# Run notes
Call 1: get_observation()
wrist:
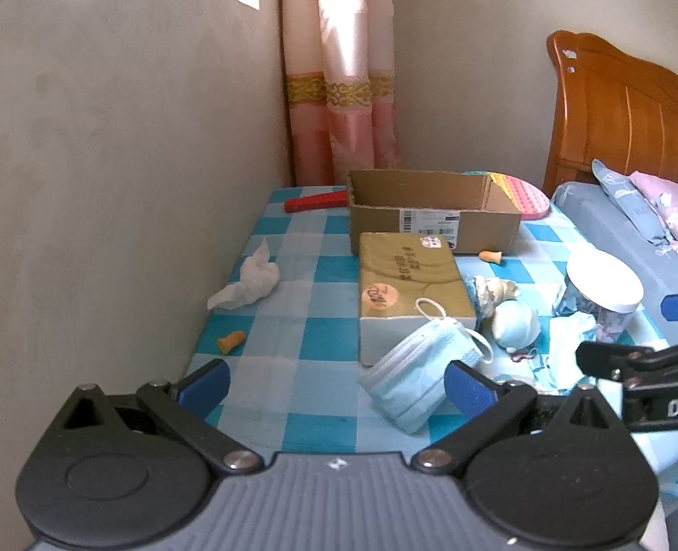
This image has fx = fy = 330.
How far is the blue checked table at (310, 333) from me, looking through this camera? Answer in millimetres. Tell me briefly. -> Looks like 318 mm.
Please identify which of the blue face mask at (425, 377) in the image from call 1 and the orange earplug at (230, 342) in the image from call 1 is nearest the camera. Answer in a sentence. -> It looks like the blue face mask is nearer.
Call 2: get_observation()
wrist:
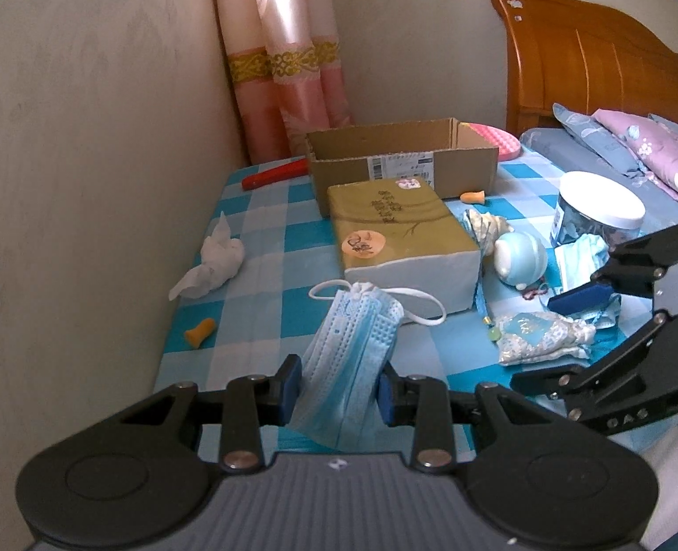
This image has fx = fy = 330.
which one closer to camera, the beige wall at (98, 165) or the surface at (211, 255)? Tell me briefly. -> Should be the beige wall at (98, 165).
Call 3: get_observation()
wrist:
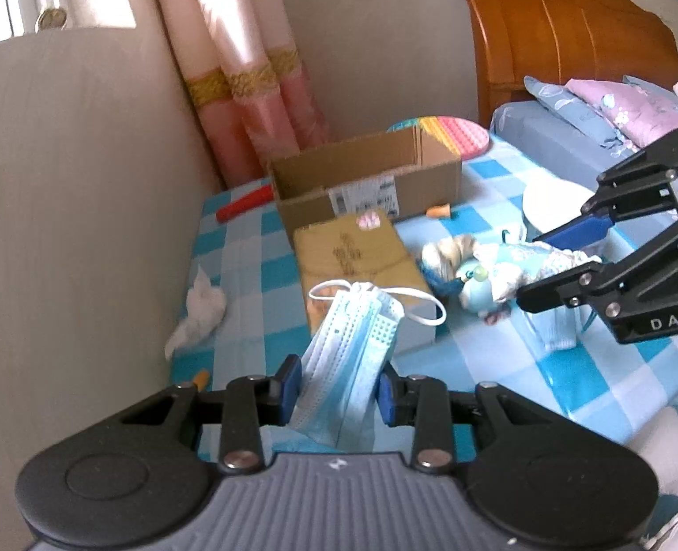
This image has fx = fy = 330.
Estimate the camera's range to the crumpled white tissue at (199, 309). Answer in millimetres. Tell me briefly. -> Estimated at 319 mm.
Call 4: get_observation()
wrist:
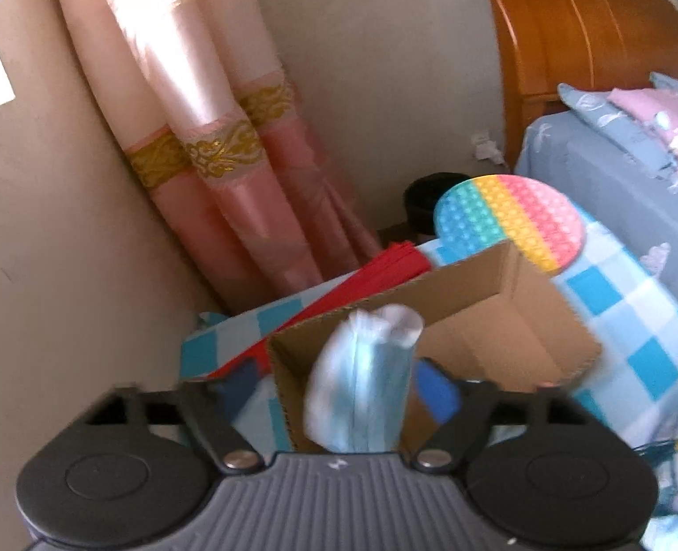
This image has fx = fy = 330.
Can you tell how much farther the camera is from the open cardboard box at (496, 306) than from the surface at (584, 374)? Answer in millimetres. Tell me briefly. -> 110 mm, approximately.
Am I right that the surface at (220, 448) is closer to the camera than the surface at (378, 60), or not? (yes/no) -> Yes
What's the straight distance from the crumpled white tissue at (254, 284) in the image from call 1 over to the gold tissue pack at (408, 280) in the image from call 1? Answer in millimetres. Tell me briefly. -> Somewhere around 166 mm.
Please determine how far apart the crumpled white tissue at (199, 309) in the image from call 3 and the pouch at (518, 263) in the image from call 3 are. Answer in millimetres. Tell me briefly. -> Estimated: 292 mm.
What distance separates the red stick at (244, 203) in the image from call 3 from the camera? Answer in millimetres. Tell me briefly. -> 493 mm, roughly.
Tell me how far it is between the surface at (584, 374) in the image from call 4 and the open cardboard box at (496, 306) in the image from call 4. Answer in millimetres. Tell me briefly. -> 121 mm or so.
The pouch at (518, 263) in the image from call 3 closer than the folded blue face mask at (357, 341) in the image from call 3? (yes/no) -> No
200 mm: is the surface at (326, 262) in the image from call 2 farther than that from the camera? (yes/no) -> Yes
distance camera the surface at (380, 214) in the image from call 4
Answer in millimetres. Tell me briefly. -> Estimated at 1159 mm.
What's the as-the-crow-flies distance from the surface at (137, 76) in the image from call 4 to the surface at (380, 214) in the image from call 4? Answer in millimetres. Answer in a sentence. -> I'd say 956 mm.
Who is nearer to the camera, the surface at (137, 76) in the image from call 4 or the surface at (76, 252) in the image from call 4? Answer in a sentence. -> The surface at (76, 252) in the image from call 4 is closer.
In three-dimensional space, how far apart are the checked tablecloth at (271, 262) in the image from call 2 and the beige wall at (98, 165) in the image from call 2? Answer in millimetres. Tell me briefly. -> approx 190 mm
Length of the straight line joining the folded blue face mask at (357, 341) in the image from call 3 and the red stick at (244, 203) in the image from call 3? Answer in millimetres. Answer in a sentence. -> That's roughly 415 mm.
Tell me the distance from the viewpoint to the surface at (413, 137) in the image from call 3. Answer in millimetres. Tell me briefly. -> About 460 mm from the camera.
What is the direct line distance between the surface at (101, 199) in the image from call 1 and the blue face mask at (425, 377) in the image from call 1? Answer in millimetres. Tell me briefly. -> 253 mm
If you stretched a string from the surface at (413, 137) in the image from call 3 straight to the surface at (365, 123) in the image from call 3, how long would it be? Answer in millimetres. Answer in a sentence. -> My estimate is 821 mm.
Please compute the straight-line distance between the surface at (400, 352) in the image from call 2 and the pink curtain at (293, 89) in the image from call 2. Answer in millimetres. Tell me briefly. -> Close to 523 mm.
